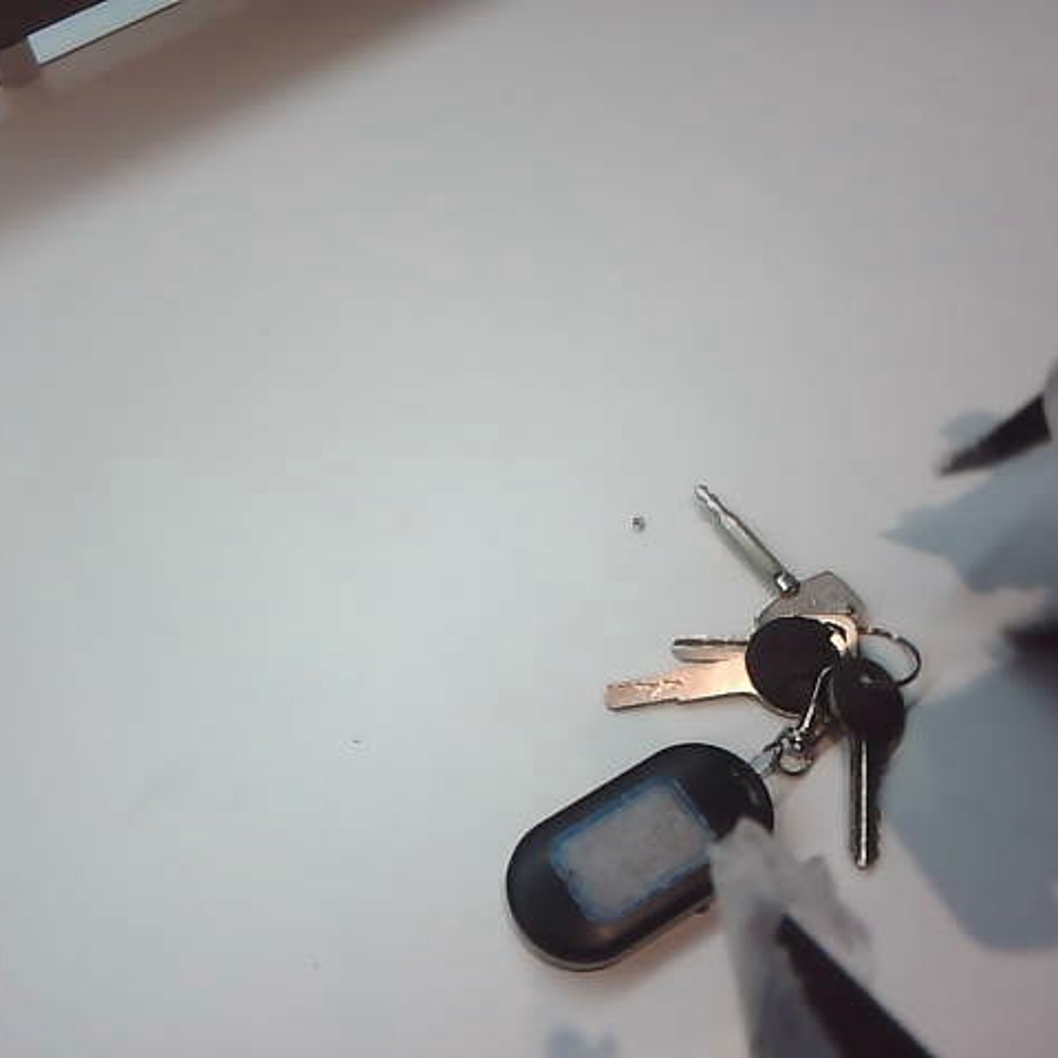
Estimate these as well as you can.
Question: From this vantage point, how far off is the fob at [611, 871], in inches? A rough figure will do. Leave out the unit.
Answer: 9

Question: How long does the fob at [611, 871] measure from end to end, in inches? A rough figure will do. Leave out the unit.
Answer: 3

